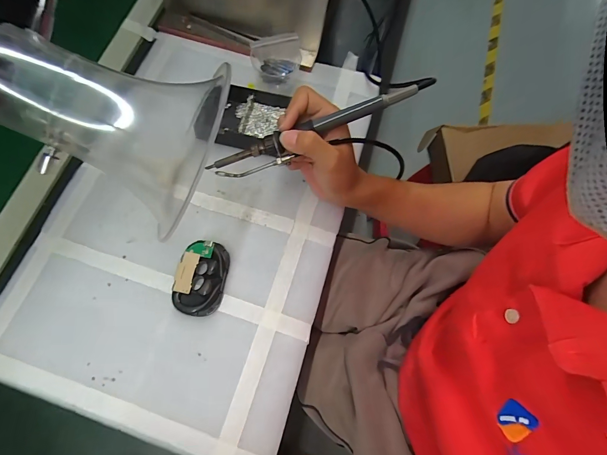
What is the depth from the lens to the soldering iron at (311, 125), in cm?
29.9
